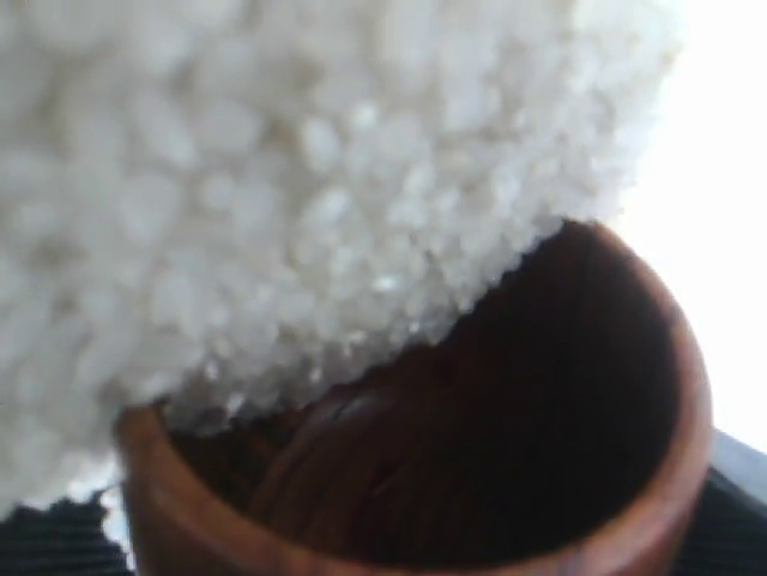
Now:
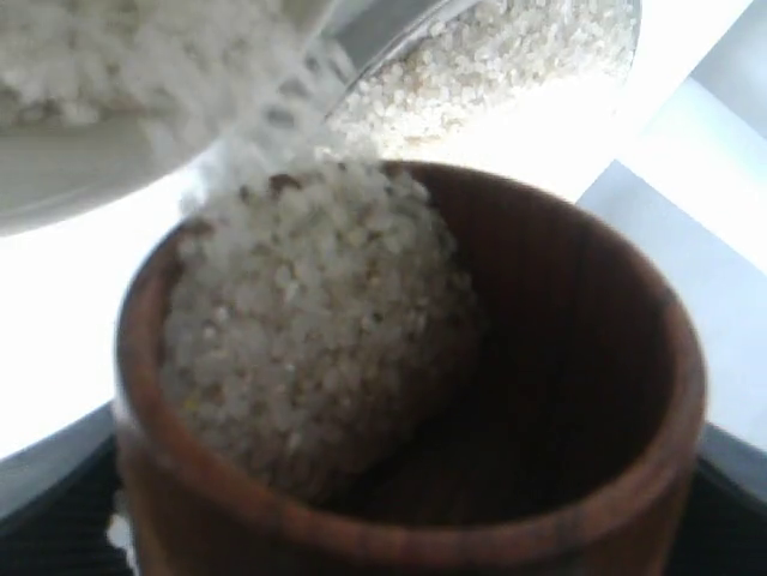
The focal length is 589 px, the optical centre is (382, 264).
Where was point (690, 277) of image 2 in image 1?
out of view
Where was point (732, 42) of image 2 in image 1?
out of view
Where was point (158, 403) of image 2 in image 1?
on the gripper
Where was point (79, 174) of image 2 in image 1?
out of view
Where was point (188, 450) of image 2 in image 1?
on the gripper
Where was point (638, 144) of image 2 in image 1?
out of view
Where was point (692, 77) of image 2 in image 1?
out of view
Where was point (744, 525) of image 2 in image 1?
on the gripper
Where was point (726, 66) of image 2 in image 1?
out of view
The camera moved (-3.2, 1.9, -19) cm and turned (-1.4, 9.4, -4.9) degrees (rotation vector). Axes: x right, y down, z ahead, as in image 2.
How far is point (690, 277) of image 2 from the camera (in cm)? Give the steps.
Match in image 1: out of view, so can't triangulate
Depth ~ 51.0 cm
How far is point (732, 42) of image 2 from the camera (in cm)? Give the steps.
Match in image 1: out of view, so can't triangulate
Depth ~ 46.8 cm
